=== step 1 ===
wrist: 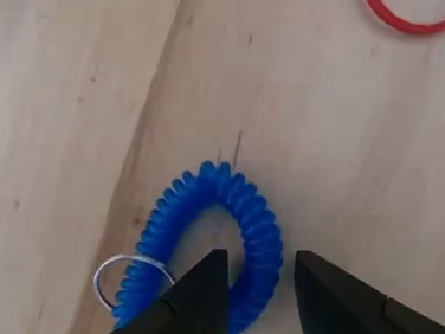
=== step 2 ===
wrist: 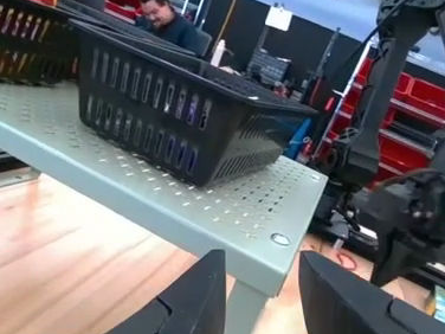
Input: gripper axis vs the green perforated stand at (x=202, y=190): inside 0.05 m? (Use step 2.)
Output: Yes.
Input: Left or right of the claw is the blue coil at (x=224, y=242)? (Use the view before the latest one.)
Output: Left, judging by the image.
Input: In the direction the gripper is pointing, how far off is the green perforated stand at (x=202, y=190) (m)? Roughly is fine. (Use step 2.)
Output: The green perforated stand at (x=202, y=190): 0.10 m.
